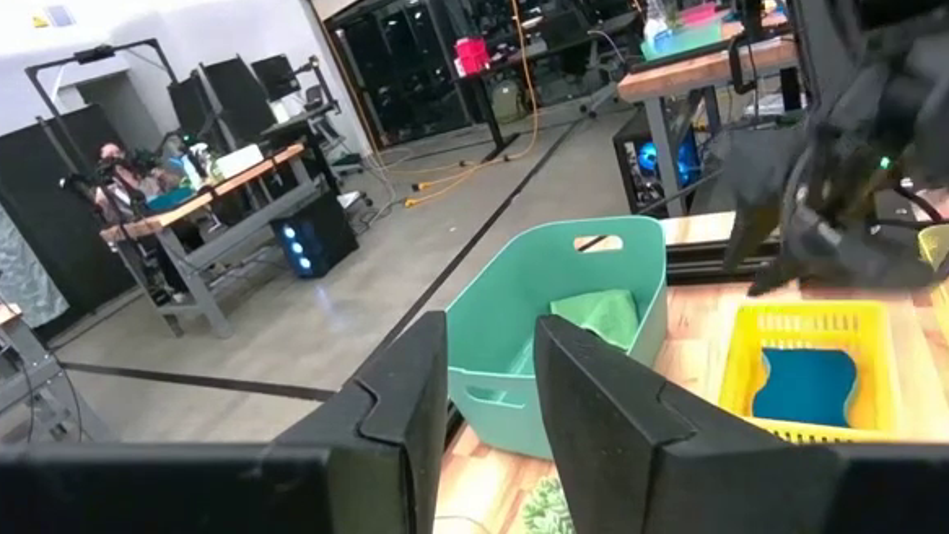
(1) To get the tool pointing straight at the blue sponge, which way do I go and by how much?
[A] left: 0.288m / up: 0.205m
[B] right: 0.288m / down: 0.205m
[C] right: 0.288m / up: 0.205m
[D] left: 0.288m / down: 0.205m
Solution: [B]
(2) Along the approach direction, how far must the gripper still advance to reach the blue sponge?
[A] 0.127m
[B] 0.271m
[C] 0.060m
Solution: [B]
